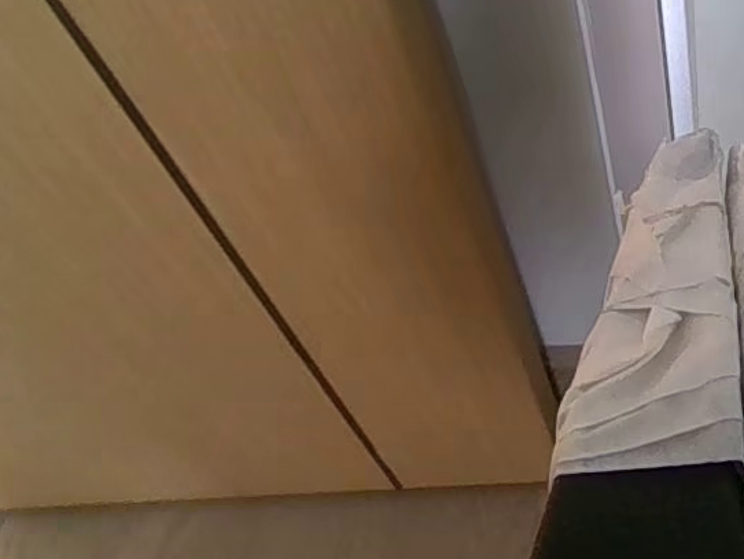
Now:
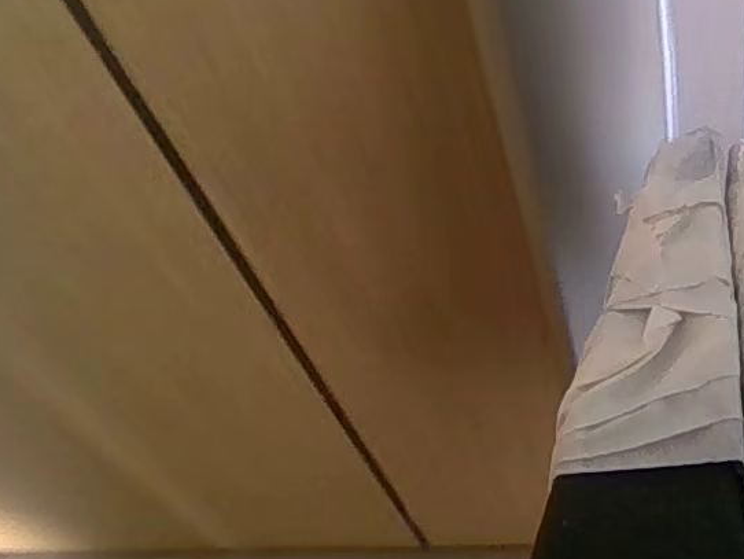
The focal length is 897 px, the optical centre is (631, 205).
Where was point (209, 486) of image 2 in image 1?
[188, 432]
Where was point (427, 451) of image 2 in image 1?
[386, 388]
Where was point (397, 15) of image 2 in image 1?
out of view
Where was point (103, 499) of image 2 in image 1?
[91, 449]
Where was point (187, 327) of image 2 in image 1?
[150, 270]
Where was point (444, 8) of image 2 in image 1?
out of view
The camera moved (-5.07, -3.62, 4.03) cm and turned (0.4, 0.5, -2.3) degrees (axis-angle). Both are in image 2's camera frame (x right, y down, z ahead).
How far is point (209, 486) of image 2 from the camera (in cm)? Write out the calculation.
Match in image 1: (188, 432)
Lens distortion: small
With the camera's turn undone = (188, 432) rotated by (-0.4, -0.5, 2.3) degrees = (168, 421)
Disparity in y = 421 - 486 = -65 px
Pixels from centre = 421 - 205 = 216 px
Depth = (focal length * move down - pixels from centre * move ahead) / disparity = (897 * (-3.62) - 216 * 4.03) / (-65) = (-3247.14 - 870.48) / (-65) = -4117.62 / (-65) = 63.3 cm
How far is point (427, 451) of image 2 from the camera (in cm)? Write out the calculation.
Match in image 1: (386, 388)
Lens distortion: small
With the camera's turn undone = (386, 388) rotated by (-0.4, -0.5, 2.3) degrees = (370, 385)
Disparity in y = 385 - 451 = -66 px
Pixels from centre = 385 - 205 = 180 px
Depth = (focal length * move down - pixels from centre * move ahead) / disparity = (897 * (-3.62) - 180 * 4.03) / (-66) = (-3247.14 - 725.4) / (-66) = -3972.54 / (-66) = 60.2 cm
